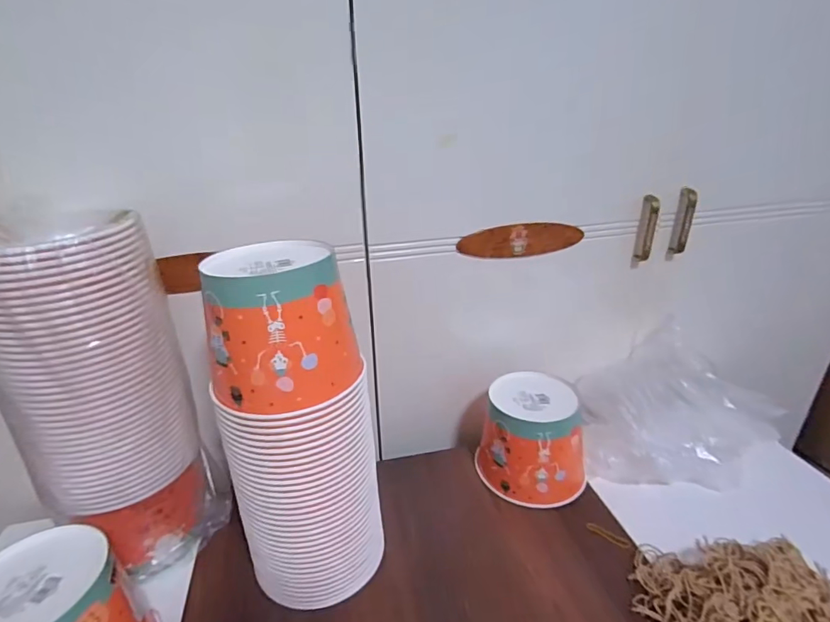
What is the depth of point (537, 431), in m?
0.623
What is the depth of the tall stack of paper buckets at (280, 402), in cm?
50.4
